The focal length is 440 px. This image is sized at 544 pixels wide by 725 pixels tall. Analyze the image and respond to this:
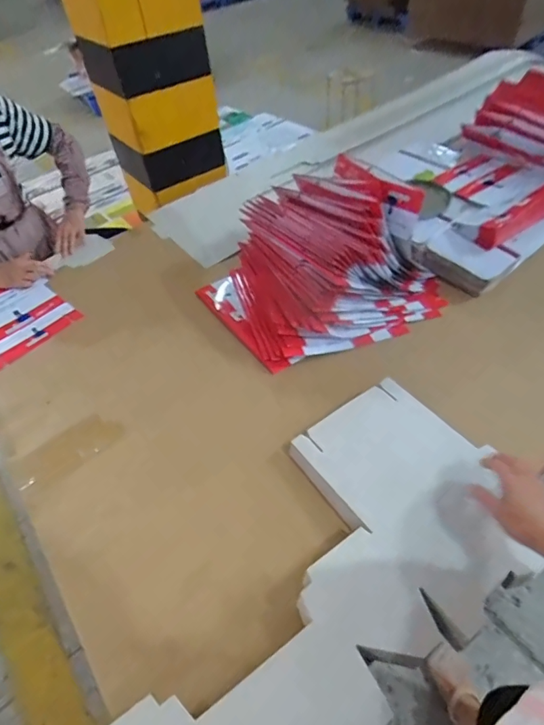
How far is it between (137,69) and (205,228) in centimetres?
92.3

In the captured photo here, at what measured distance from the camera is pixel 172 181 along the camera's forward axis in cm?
201.1

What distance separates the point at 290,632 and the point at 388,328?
619 millimetres

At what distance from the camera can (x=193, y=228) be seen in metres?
1.261

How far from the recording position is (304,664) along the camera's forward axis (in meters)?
0.556

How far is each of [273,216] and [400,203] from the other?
11.23 inches

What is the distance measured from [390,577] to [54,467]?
584 mm

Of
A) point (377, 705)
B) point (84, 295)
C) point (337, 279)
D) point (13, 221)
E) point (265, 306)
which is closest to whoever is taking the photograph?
point (377, 705)

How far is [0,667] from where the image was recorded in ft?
3.910

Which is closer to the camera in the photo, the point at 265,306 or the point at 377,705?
the point at 377,705

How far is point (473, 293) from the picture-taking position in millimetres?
1030

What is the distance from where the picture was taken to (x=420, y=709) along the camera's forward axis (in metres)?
1.035

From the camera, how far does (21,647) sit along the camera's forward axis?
4.067 feet

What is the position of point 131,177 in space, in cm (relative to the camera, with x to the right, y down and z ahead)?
(-66.4, -87.5, 206.7)

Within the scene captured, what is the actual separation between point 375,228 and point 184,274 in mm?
509

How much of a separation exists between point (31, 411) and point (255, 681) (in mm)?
668

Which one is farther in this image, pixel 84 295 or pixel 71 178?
pixel 71 178

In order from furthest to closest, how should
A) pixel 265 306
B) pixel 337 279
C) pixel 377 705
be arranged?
pixel 265 306
pixel 337 279
pixel 377 705

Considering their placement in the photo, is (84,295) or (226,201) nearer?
(84,295)

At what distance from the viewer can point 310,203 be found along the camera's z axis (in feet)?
3.448

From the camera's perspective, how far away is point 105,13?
156.3cm

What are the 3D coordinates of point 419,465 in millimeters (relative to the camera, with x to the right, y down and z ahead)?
(238, 167, 708)

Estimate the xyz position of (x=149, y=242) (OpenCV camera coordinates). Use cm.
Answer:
(-34.6, -34.1, 123.9)
